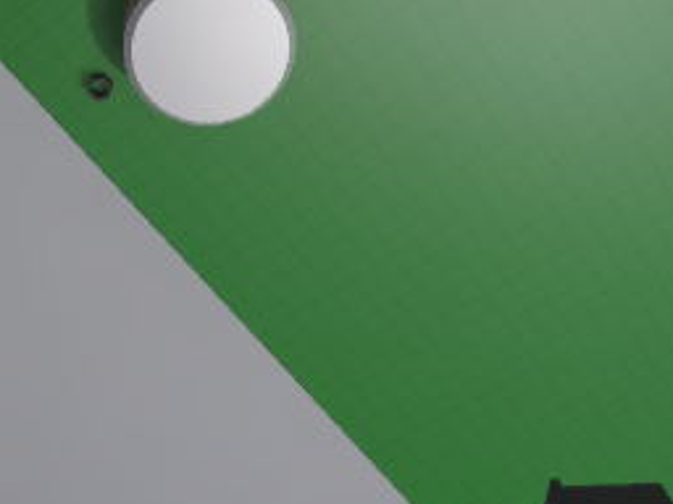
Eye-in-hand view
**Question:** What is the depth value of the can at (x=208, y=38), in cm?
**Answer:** 45.0

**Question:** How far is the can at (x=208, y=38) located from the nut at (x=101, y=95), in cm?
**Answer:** 7.6

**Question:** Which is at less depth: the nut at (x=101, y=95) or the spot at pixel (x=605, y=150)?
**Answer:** nut at (x=101, y=95)

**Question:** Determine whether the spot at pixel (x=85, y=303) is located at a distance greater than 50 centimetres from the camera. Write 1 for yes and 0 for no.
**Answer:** 1

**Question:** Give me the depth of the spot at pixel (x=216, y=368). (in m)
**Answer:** 1.460

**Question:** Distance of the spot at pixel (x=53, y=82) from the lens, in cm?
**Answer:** 48.3

